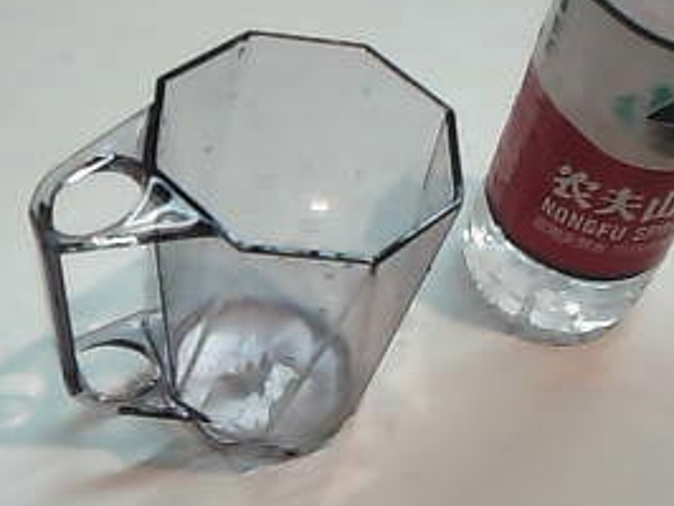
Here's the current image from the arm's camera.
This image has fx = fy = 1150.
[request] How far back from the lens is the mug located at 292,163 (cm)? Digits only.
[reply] 32.1
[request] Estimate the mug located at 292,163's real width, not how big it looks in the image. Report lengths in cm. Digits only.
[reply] 8.8
